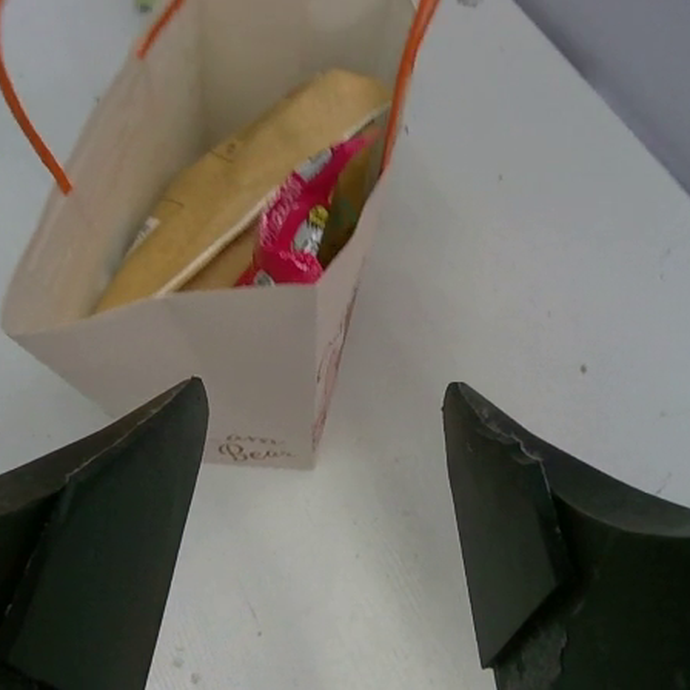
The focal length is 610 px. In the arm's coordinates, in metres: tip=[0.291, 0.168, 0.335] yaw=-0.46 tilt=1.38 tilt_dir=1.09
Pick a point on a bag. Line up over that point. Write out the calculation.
Bag: at (214, 59)
Going straight down, the gripper lands at: (296, 561)
Offset right in the picture ≈ -0.064 m
Offset up in the picture ≈ 0.242 m
Picture right, in the arm's axes = (cos(yaw), sin(yaw)) = (cos(-0.46), sin(-0.46)) = (0.896, -0.444)
Picture up, in the arm's axes = (-sin(yaw), cos(yaw)) = (0.444, 0.896)
Move = offset right × picture right + offset up × picture up = -0.064 × (0.896, -0.444) + 0.242 × (0.444, 0.896) = (0.050, 0.245) m
Goal = tip + move = (0.291, 0.168) + (0.050, 0.245) = (0.341, 0.413) m
Length of the move = √(0.050² + 0.245²) = 0.250 m
Already lined up (within 0.02 m)? 0.250 ≥ 0.02, so no
